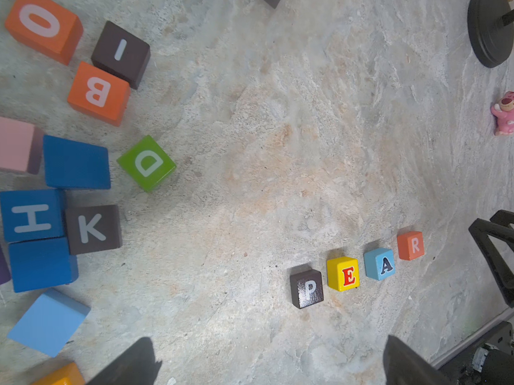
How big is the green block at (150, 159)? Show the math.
True span ≈ 2.8 cm
Opposite edges: (132, 176), (162, 149)
Apparent span = √((162 − 132)² + (176 − 149)²) = 40 px
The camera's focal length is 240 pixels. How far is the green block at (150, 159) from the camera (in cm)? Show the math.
Depth = focal length × true span / apparent span = 240 × 2.8 / 40 = 16.8 cm
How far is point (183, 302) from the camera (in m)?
0.202
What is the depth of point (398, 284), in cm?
31.5
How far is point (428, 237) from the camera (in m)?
0.342
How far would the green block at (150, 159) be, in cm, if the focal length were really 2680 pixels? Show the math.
Depth = focal length × true span / apparent span = 2680 × 2.8 / 40 = 187.6 cm
